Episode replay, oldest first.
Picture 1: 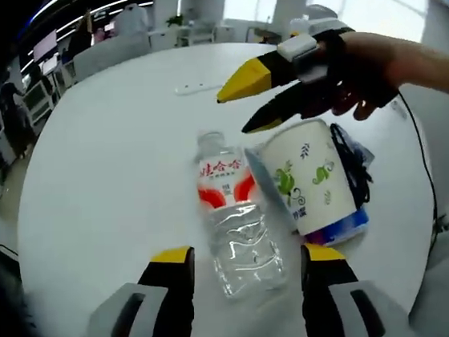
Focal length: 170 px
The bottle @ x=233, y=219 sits 4 inches from the camera.
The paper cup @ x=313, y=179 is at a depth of 4 inches.
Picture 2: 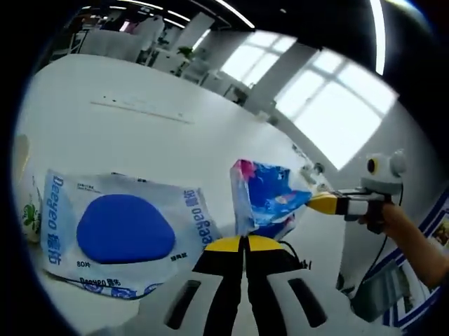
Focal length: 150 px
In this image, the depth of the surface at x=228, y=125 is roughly 22 inches.
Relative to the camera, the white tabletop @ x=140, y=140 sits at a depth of 8 inches.
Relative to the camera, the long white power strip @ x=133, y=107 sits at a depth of 10 inches.
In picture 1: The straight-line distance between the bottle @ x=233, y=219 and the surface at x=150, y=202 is 4 inches.
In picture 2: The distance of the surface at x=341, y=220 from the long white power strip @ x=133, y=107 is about 42 inches.
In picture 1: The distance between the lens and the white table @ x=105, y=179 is 7 inches.
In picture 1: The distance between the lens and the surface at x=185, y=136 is 10 inches.
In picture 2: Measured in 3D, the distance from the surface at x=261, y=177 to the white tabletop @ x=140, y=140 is 8 inches.
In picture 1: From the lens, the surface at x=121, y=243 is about 6 inches away.
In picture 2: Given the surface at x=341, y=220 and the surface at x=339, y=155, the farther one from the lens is the surface at x=339, y=155.
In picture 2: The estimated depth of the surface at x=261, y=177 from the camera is 7 inches.
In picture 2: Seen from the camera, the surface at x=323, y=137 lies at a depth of 77 inches.
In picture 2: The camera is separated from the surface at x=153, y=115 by 11 inches.
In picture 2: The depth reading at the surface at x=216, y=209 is 9 inches.
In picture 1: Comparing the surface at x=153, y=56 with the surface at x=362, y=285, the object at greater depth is the surface at x=153, y=56.
